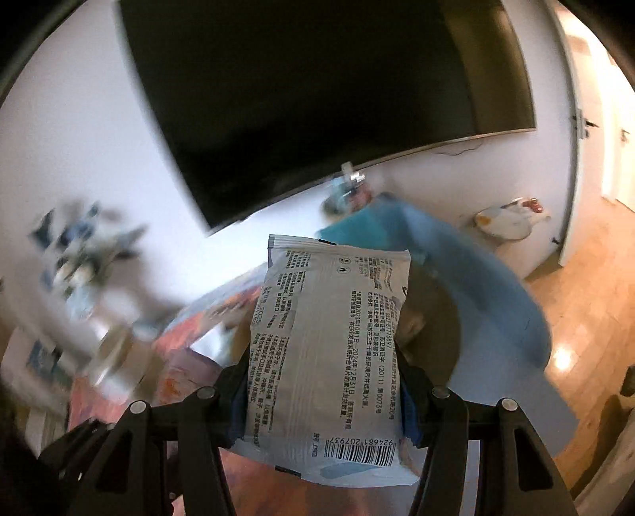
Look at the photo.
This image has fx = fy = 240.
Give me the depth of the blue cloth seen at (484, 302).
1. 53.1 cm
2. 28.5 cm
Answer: 2
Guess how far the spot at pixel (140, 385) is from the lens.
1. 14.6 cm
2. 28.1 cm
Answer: 1
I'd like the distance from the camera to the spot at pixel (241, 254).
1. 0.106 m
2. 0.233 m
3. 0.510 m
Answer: 3
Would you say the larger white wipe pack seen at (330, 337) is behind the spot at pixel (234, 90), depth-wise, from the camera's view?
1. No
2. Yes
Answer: 1
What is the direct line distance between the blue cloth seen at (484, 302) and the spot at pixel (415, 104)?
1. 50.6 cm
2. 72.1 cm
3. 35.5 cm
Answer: 3
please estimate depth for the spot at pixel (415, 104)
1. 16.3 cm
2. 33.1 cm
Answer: 2
